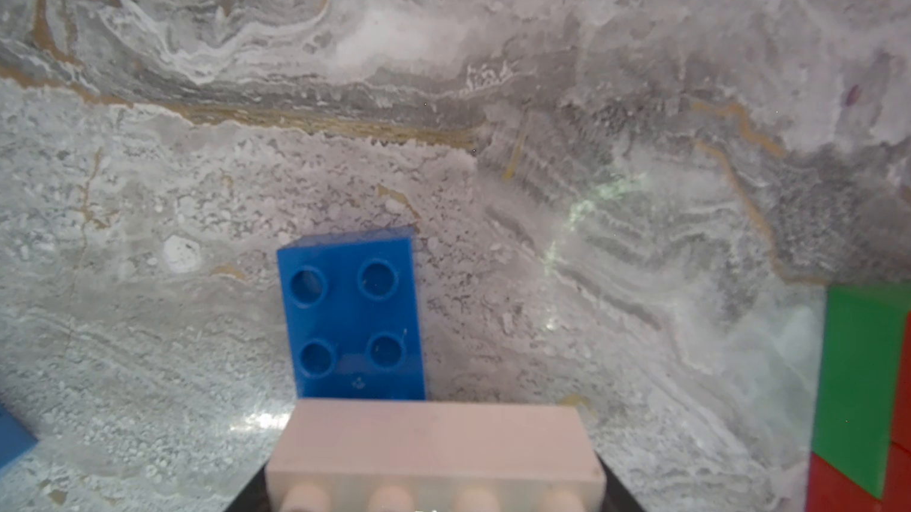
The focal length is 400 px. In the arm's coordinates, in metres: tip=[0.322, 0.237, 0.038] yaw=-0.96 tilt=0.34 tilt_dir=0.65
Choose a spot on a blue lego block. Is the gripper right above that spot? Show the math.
Blue lego block: pixel (346, 273)
Spot straight below the gripper: (431, 473)
Offset right in the picture ~ -0.021 m
Offset up in the picture ~ 0.043 m
Picture right, in the arm's axes = (cos(yaw), sin(yaw)) = (cos(-0.96), sin(-0.96)) = (0.574, -0.819)
Picture up, in the arm's axes = (-sin(yaw), cos(yaw)) = (0.819, 0.574)
Move = offset right * picture right + offset up * picture up = -0.021 * (0.574, -0.819) + 0.043 * (0.819, 0.574) = (0.023, 0.042) m
Goal = tip + move = (0.322, 0.237) + (0.023, 0.042) = (0.345, 0.279) m
Distance to move = sqrt(0.023**2 + 0.042**2) = 0.048 m
Lined up (within 0.02 m)? 0.048 >= 0.02, so no
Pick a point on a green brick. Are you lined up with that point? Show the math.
Green brick: pixel (869, 311)
Spot straight below the gripper: (431, 473)
Offset right in the picture ~ 0.113 m
Offset up in the picture ~ 0.033 m
Picture right, in the arm's axes = (cos(yaw), sin(yaw)) = (cos(-0.96), sin(-0.96)) = (0.574, -0.819)
Picture up, in the arm's axes = (-sin(yaw), cos(yaw)) = (0.819, 0.574)
Move = offset right * picture right + offset up * picture up = 0.113 * (0.574, -0.819) + 0.033 * (0.819, 0.574) = (0.092, -0.074) m
Goal = tip + move = (0.322, 0.237) + (0.092, -0.074) = (0.414, 0.163) m
Distance to move = sqrt(0.092**2 + (-0.074)**2) = 0.118 m
Lined up (within 0.02 m)? 0.118 >= 0.02, so no
